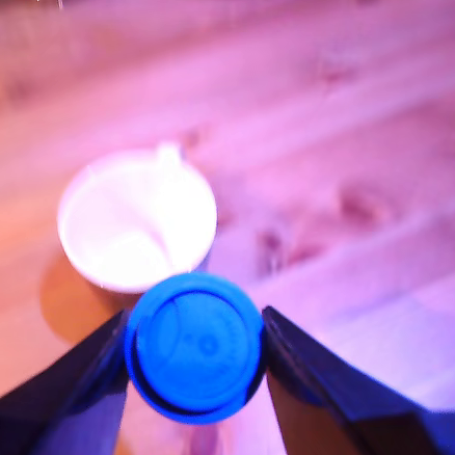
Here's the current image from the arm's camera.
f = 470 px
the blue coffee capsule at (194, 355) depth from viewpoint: 110 mm.
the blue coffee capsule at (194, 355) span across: 33 mm.
